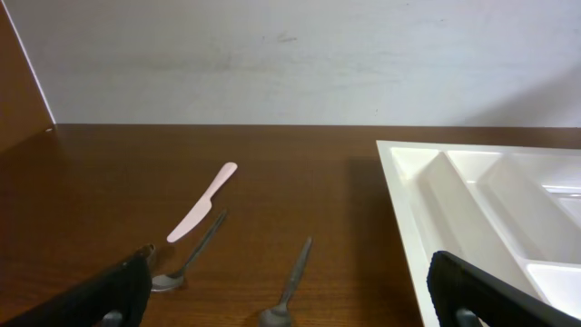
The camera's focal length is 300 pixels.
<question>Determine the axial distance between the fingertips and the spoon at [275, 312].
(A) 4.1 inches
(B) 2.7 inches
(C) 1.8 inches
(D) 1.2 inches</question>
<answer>A</answer>
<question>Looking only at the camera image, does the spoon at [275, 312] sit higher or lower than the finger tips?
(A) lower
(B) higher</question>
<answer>A</answer>
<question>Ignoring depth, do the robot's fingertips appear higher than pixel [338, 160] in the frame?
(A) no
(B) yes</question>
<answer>A</answer>
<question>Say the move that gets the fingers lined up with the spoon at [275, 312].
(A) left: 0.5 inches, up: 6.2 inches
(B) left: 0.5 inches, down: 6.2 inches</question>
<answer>B</answer>
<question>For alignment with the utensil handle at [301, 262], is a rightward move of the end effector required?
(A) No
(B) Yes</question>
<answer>B</answer>
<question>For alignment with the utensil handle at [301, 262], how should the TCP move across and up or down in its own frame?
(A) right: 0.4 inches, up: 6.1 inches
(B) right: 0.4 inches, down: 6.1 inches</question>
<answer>B</answer>
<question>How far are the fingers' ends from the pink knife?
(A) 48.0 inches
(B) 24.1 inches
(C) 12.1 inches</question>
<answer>C</answer>
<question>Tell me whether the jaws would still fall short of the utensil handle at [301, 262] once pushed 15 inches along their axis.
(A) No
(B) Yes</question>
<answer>A</answer>
